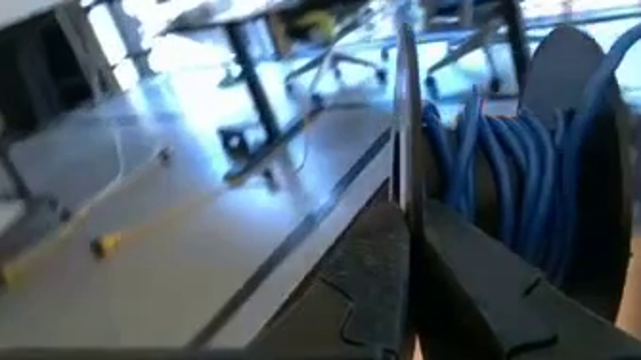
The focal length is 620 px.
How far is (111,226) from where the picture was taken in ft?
10.362

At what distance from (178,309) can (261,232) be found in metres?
0.496

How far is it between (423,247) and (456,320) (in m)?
0.014

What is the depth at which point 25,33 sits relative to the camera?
431.0 cm

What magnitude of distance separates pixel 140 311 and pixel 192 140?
1693mm

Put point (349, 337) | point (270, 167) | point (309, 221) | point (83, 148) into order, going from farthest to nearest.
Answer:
1. point (83, 148)
2. point (270, 167)
3. point (309, 221)
4. point (349, 337)

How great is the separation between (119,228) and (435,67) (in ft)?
6.284

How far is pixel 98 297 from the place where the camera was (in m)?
2.583

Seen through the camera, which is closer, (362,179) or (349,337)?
(349,337)

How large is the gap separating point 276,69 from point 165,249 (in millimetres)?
1542

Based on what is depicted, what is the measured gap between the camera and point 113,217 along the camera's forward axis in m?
3.274

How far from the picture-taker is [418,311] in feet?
0.295

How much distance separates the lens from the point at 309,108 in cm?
366.7

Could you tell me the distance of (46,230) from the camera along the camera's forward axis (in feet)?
10.606

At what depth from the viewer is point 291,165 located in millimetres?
3179

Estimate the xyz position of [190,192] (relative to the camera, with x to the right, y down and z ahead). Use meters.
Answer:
(-0.671, 0.059, 3.253)

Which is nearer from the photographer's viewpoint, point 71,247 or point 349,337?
point 349,337

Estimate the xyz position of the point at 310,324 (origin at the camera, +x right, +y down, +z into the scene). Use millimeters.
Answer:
(-1, 15, 64)

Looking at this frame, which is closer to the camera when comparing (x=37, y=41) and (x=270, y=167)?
(x=270, y=167)

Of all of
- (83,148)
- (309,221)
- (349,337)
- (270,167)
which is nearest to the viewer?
(349,337)

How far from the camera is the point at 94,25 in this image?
464.6 centimetres

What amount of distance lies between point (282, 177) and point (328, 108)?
2.636ft

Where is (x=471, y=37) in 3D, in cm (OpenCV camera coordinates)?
(85.4, -80.4, 341.0)
